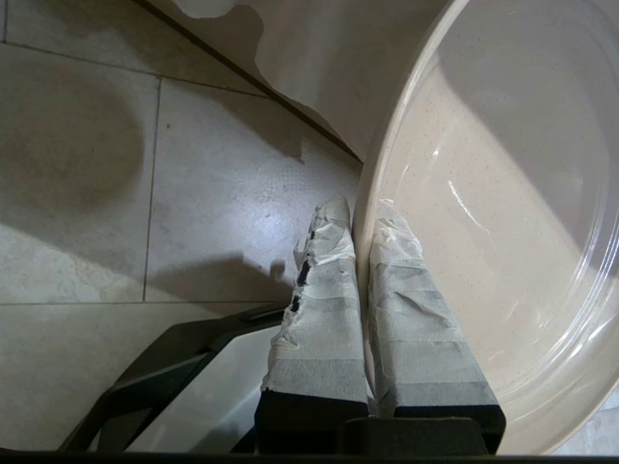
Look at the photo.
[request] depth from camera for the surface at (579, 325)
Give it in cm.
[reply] 19.4
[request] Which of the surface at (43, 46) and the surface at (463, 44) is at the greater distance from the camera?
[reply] surface at (43, 46)
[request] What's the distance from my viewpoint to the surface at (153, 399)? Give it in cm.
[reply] 42.2
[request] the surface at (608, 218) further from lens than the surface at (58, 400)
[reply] no
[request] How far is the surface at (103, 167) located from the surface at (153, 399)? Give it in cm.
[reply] 32.5
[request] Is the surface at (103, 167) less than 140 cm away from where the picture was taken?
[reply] yes
